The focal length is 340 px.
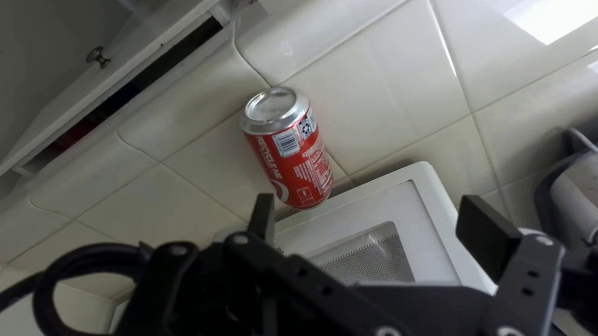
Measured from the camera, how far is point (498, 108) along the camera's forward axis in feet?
1.215

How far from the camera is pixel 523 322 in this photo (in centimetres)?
7.3

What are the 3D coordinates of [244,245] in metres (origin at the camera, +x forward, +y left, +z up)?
(0.112, 0.019, -0.025)

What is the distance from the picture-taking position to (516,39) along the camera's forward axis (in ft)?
1.034

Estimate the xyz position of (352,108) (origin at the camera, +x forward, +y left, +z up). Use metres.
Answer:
(0.348, -0.051, 0.061)

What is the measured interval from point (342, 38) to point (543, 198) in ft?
1.020

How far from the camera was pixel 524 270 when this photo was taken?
93 millimetres

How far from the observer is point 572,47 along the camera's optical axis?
327mm

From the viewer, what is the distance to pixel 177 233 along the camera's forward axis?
0.466 m

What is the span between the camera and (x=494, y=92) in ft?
1.164

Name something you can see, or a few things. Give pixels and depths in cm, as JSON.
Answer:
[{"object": "can", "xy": [295, 158], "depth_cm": 29.6}]

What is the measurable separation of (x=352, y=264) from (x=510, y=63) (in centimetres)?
25.3

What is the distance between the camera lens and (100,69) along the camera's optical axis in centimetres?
44.1

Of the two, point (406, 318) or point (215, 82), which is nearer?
point (406, 318)

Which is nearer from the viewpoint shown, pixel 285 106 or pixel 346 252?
pixel 285 106

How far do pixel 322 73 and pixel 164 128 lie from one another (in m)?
0.163

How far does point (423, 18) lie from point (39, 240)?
51.6cm

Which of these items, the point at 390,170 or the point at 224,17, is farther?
the point at 390,170
